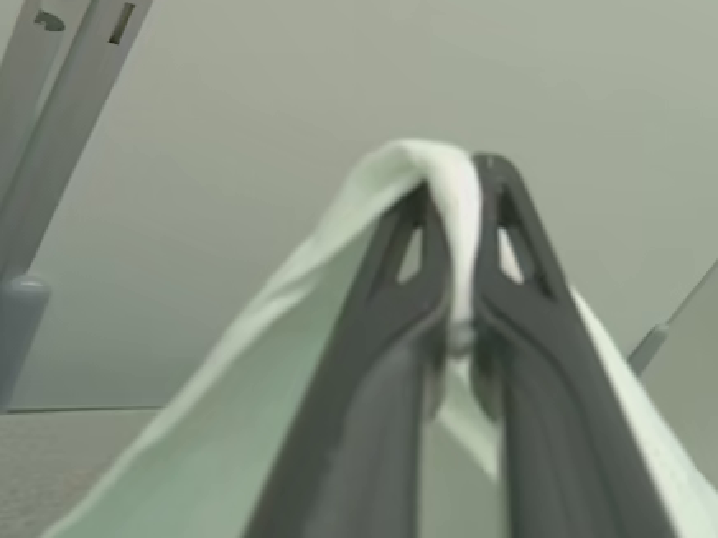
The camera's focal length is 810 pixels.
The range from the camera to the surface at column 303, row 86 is 68.0 centimeters.
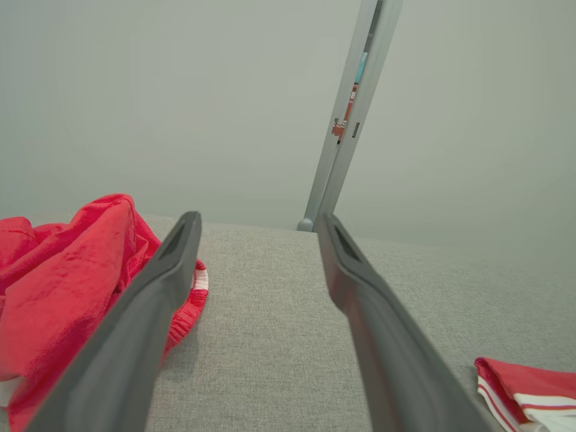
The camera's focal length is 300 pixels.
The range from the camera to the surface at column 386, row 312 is 7.1 centimeters.
